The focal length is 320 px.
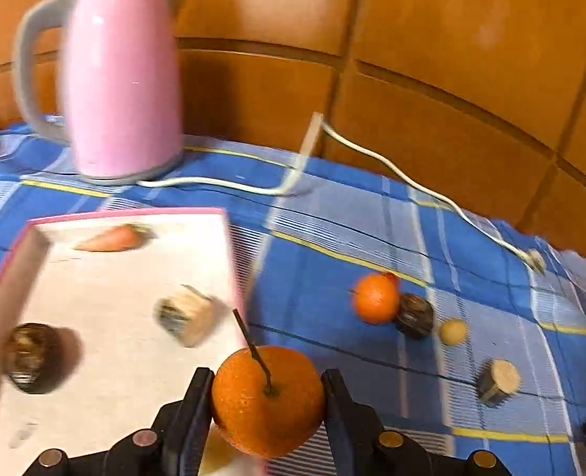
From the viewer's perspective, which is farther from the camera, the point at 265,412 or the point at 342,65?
the point at 342,65

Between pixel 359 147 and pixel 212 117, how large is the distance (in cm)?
23.5

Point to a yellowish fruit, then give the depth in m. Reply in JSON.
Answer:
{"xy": [219, 454], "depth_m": 0.132}

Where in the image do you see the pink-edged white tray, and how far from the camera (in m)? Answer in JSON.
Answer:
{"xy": [121, 398], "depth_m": 0.155}

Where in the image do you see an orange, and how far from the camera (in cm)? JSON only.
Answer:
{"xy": [267, 401], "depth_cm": 8.5}

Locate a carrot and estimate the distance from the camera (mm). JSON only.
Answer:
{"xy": [109, 239], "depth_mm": 244}

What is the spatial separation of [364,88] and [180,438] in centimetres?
47.7

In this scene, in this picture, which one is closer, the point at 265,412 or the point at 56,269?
the point at 265,412

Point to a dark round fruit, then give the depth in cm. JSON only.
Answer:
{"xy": [30, 357], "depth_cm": 13.6}

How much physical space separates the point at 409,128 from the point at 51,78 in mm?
663

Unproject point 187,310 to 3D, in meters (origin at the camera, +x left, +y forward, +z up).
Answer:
(0.063, 0.181, -0.043)

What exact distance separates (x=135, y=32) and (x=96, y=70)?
0.06 m

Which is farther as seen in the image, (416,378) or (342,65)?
(342,65)

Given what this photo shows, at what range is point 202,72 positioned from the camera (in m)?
0.44

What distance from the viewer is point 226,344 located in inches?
7.96

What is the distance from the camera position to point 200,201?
1.087ft

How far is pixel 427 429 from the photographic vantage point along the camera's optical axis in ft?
0.61

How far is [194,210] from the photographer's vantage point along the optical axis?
27.1cm

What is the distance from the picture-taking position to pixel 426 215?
0.41m

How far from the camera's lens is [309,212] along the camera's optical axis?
0.36 m

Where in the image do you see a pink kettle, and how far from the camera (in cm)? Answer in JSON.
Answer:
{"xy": [116, 82], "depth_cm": 27.1}

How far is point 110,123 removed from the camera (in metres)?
0.29

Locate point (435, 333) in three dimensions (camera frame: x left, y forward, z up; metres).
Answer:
(-0.129, 0.261, -0.081)
